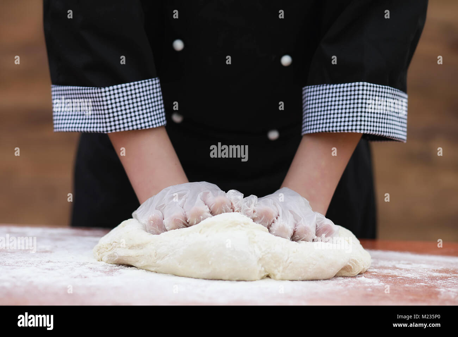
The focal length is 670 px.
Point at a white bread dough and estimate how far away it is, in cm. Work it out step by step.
Position in the image: (230, 251)
Opposite edges: (98, 245), (368, 258)
Apparent span = √((368 - 98)² + (258 - 245)²) = 270 px
True span ≈ 34.2 cm
Distance = focal length · true span / apparent span = 670 · 34.2 / 270 = 84.9 cm
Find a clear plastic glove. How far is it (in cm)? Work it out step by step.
Position in the image: (185, 206)
Opposite edges: (134, 217), (242, 194)
Apparent span = √((242 - 134)² + (217 - 194)²) = 110 px
True span ≈ 14.6 cm
Distance = focal length · true span / apparent span = 670 · 14.6 / 110 = 88.9 cm
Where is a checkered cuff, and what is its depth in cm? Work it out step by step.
Position in the image: (108, 106)
Opposite edges: (53, 110), (163, 104)
Apparent span = √((163 - 53)² + (110 - 104)²) = 110 px
True span ≈ 15.6 cm
Distance = focal length · true span / apparent span = 670 · 15.6 / 110 = 95.0 cm
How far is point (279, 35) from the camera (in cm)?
107.5
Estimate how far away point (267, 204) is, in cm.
88.2
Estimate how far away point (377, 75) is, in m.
0.95
